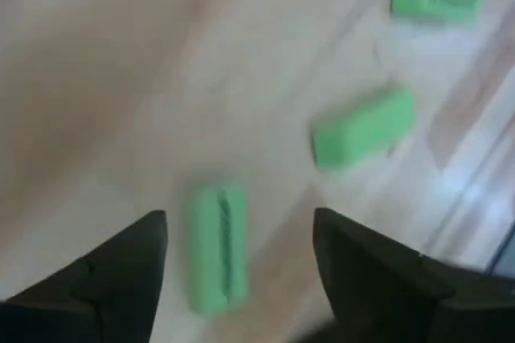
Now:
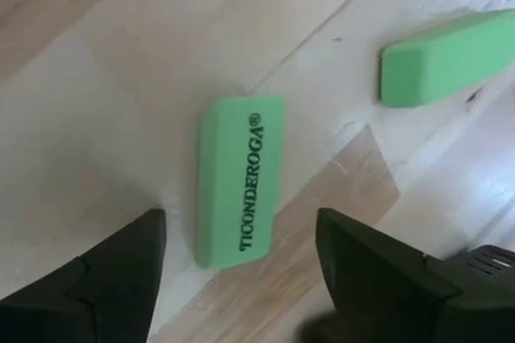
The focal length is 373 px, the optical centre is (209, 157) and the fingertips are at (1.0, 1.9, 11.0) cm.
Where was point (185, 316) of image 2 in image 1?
out of view
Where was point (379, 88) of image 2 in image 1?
[314, 157]
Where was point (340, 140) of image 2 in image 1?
[293, 198]
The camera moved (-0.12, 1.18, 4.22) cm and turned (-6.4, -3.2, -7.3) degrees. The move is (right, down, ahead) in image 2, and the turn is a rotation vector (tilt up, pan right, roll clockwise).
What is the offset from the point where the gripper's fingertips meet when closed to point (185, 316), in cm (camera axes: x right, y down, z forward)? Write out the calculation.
In image 1: out of view, so can't triangulate
Depth ~ 11.8 cm
Right of the camera = (x - centre x) * depth / focal length = (185 - 209) * 11.8 / 373 = -0.8 cm
Down from the camera = (y - centre y) * depth / focal length = (316 - 157) * 11.8 / 373 = 5.0 cm
Offset = (right, down, depth) - fingertips = (-0.8, 5.0, 11.8) - (1.0, 1.9, 11.0) = (-1.8, 3.1, 0.8) cm
Would closing now pinch that exact spot? no
